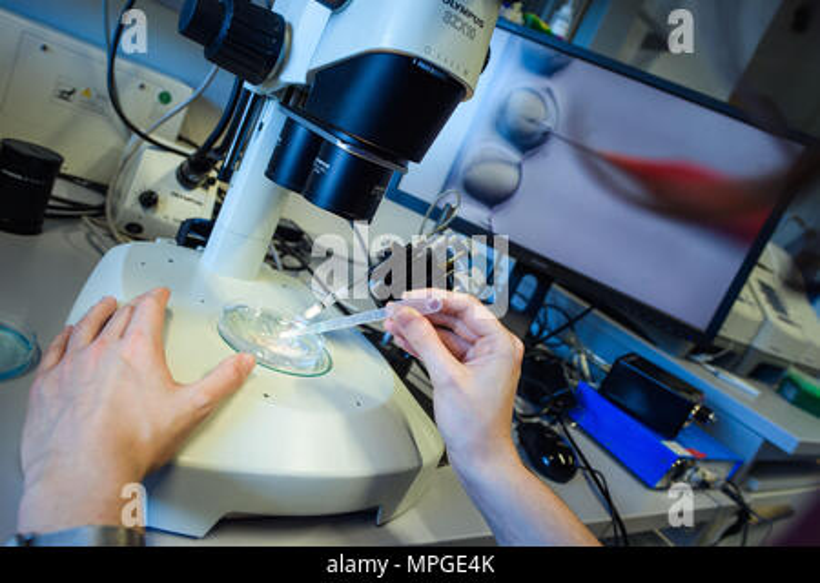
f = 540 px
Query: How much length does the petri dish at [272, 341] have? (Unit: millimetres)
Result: Best guess, 97 millimetres.
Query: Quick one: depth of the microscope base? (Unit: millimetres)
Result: Approximately 356 millimetres.
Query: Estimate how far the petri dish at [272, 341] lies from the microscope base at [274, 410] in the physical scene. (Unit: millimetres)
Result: That's roughly 90 millimetres.
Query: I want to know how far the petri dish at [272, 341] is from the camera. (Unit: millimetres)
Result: The petri dish at [272, 341] sits about 435 millimetres away.
